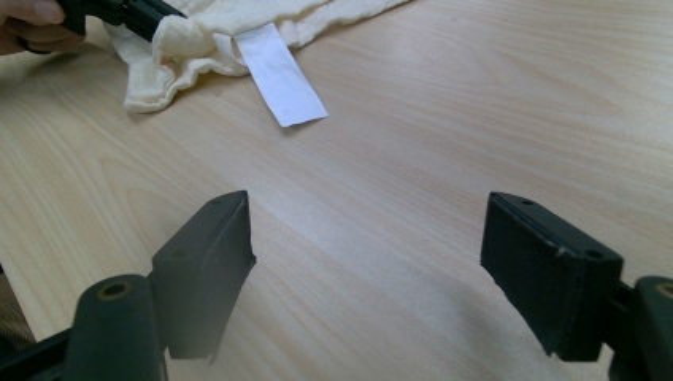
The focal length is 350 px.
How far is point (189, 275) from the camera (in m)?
0.064
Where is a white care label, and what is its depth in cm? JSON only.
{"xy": [288, 94], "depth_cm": 20.7}
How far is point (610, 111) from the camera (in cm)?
15.6
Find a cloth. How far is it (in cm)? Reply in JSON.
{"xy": [186, 51], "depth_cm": 23.3}
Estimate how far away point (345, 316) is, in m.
0.128
